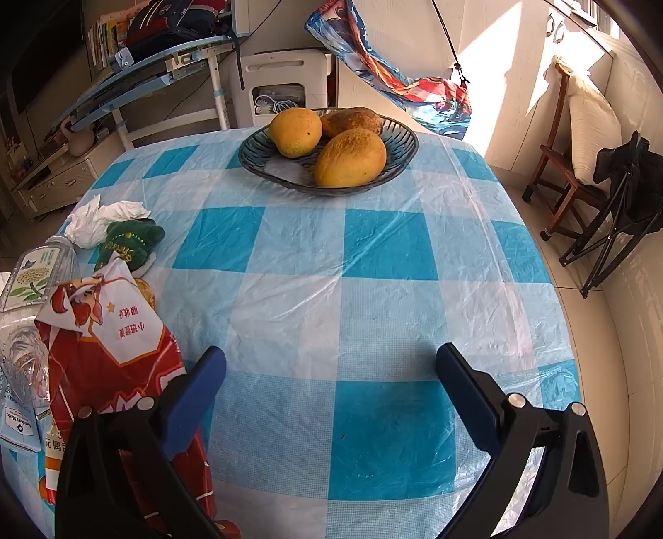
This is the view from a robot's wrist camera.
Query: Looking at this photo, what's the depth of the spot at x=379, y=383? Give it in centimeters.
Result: 10.5 cm.
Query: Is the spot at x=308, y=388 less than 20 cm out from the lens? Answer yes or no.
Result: Yes.
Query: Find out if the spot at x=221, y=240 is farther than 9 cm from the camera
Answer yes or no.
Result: Yes.
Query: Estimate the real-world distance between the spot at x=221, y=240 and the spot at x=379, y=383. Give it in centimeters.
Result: 12.6 cm.
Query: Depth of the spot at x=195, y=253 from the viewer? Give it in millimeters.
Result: 147 mm.
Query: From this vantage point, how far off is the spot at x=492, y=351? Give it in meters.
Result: 0.108 m.
